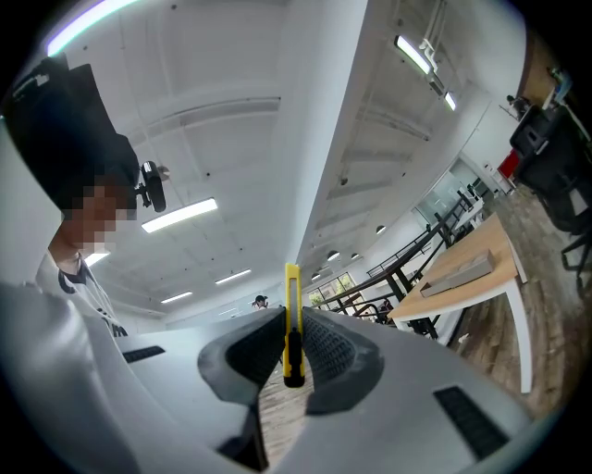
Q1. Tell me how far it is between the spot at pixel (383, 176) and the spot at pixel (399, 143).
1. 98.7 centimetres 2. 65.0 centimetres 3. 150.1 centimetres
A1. 3

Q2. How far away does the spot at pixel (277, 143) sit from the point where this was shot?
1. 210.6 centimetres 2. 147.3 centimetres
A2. 1

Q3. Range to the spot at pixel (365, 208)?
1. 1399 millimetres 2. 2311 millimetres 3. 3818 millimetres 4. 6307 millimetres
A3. 4

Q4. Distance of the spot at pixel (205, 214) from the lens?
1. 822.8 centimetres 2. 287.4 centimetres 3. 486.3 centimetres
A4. 2

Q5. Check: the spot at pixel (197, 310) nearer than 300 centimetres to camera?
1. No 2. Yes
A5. 1

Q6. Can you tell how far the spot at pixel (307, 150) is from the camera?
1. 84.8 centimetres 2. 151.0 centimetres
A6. 2

